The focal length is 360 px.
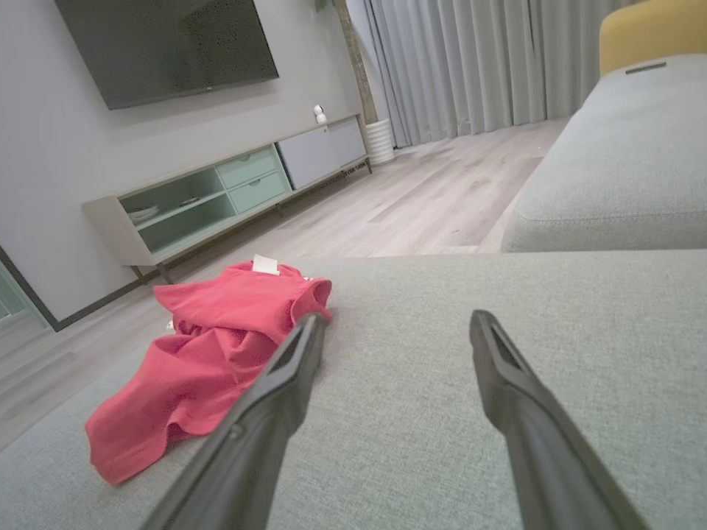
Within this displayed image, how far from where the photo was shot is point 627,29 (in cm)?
205.7

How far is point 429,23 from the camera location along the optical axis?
347.2 centimetres

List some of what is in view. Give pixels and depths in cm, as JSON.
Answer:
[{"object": "garment", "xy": [207, 352], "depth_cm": 30.3}, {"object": "low TV cabinet", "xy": [213, 199], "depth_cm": 221.0}]

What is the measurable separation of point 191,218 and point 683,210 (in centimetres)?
215.9

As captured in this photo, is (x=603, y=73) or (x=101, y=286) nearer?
(x=101, y=286)

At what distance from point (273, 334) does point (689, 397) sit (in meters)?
0.261

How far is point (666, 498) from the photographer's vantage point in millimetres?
124

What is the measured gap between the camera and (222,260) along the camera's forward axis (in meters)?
2.174

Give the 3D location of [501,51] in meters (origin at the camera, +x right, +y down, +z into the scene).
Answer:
(1.311, -1.902, 3.224)

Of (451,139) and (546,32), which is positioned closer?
(546,32)

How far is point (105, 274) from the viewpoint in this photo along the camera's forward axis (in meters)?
2.029

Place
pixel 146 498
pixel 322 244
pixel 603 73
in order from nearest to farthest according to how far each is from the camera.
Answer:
1. pixel 146 498
2. pixel 322 244
3. pixel 603 73

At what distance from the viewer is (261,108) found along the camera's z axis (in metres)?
2.819

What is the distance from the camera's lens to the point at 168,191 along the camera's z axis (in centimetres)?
203.1

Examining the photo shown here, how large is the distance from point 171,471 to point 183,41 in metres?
2.631

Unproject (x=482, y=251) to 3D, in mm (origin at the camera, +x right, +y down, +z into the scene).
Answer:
(448, -48, 1236)

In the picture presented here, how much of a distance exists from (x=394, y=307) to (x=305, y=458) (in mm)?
160

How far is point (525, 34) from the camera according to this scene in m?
3.055
